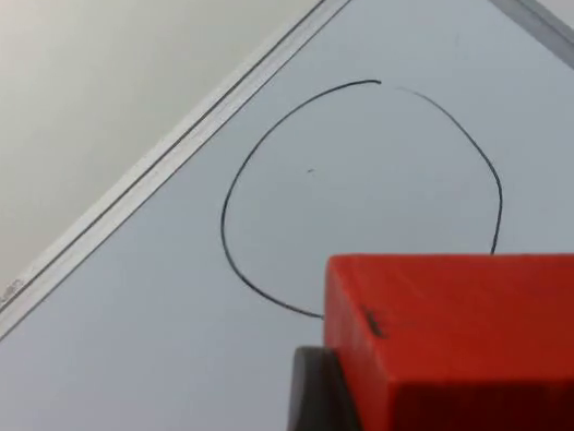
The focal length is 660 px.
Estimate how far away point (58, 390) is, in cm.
31.3
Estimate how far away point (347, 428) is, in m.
0.088
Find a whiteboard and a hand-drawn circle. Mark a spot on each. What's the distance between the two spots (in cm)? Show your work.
Whiteboard: at (153, 358), depth: about 31.6 cm
Hand-drawn circle: at (369, 169), depth: about 33.9 cm
Difference in the image plane: about 14.1 cm
Depth difference = 33.9 - 31.6 = 2.3 cm
Distance = sqrt(difference in the image plane^2 + depth difference^2) = sqrt(14.1^2 + 2.3^2) = 14.3 cm
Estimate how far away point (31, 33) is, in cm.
36.7
